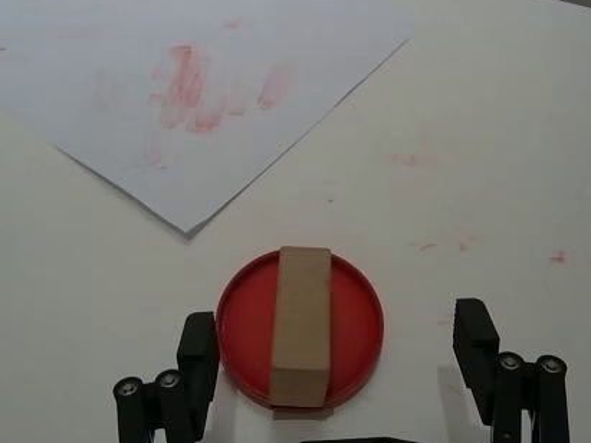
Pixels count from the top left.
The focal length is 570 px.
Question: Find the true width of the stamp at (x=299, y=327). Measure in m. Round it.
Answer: 0.02 m

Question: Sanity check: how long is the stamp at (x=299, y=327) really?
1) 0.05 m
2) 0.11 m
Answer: 1)

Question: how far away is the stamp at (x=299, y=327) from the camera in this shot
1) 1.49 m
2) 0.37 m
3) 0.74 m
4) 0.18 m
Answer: 4)

